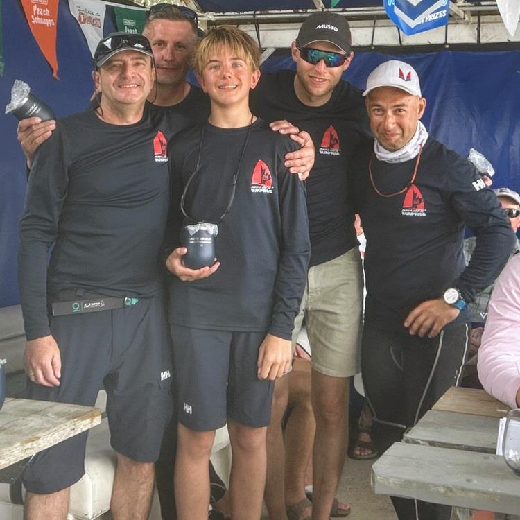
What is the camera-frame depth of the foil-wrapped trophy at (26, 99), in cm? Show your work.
Opposite edges: (5, 112), (53, 112)
True span parallel to the image plane ≈ 15.0 cm
Span in pixels = 53 − 5 = 48 px
Focal length ≈ 750 px
Distance = focal length × true span ÷ span in pixels = 750 × 15.0 ÷ 48 = 234.4 cm
